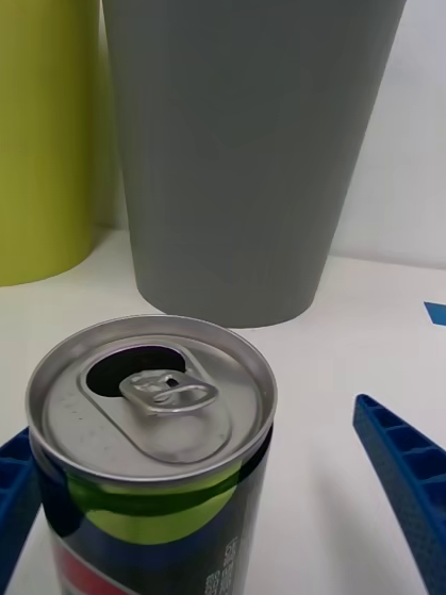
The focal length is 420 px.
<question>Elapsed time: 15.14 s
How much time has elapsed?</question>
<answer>15.14 s</answer>
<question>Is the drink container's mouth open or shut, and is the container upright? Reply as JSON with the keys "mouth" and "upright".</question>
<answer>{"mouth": "open", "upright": true}</answer>
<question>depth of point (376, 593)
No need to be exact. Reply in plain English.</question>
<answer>Along the camera's viewing axis, point (376, 593) is 15 centimetres out.</answer>
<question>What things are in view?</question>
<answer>A drink can, a gray bin, a yellow-green bin, blue gripper fingers and a small blue patch on a white surface are in view.</answer>
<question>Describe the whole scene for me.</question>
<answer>A drink can stands on a white surface between the blue fingers of a gripper. Behind it are a gray bin and a yellow-green one, with a white wall at the back.</answer>
